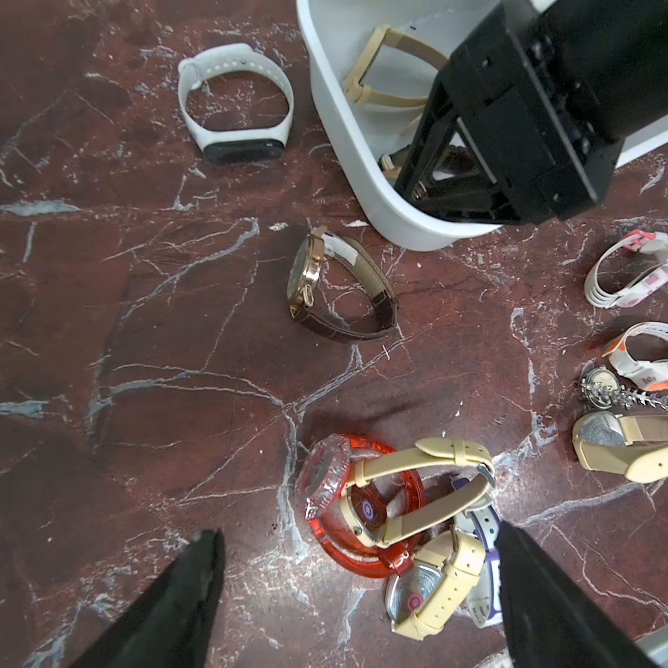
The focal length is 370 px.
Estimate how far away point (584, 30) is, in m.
0.120
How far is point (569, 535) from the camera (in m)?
0.247
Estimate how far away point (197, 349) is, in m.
0.216
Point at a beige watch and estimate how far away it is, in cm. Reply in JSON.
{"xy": [644, 448], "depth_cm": 20.7}
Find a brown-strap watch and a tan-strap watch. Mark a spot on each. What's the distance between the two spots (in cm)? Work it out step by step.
Brown-strap watch: pixel (322, 244), depth ~ 20.0 cm
Tan-strap watch: pixel (425, 594), depth ~ 20.5 cm
Offset in the image plane ~ 18.7 cm
Depth offset = 20.5 - 20.0 = 0.5 cm
Distance = sqrt(offset in the image plane**2 + depth offset**2) = sqrt(18.7**2 + 0.5**2) = 18.7 cm
